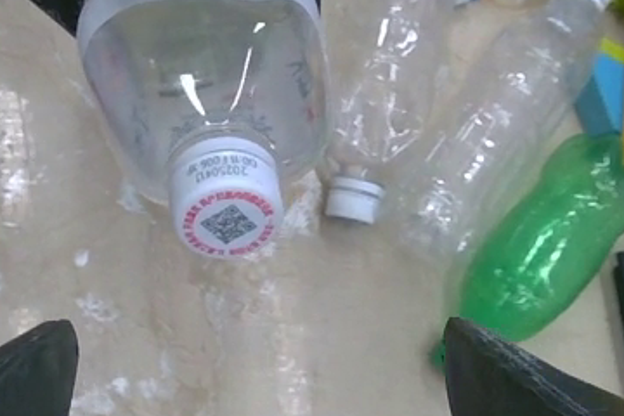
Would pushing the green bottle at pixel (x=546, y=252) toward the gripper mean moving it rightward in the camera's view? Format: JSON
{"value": "no"}
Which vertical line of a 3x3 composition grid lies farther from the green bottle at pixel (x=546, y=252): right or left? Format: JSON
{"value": "left"}
